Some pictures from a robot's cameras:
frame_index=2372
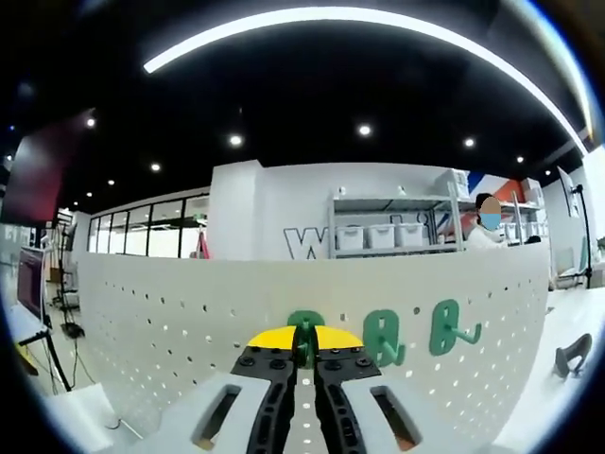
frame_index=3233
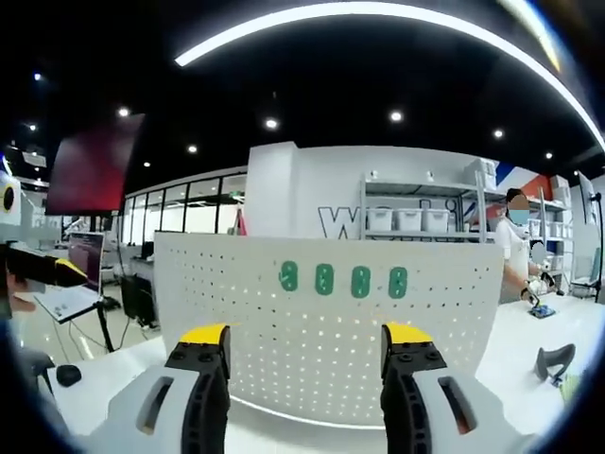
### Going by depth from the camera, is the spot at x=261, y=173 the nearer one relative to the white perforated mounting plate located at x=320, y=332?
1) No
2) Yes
1

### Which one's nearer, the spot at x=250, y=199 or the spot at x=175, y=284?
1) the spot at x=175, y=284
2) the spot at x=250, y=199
1

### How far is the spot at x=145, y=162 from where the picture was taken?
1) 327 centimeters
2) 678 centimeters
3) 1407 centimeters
1

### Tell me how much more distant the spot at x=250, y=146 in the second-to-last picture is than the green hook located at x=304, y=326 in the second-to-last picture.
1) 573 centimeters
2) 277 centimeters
2

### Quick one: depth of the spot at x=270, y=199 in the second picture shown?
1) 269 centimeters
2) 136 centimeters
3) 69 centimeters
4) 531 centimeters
1

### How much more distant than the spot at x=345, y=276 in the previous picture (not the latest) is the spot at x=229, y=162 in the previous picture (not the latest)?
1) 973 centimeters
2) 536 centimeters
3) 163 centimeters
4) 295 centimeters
4

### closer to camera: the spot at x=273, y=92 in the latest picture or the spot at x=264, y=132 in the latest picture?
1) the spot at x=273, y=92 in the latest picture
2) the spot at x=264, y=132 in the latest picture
1

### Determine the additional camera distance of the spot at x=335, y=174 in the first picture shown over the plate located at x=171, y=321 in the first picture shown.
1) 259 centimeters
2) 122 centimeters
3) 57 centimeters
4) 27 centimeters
1

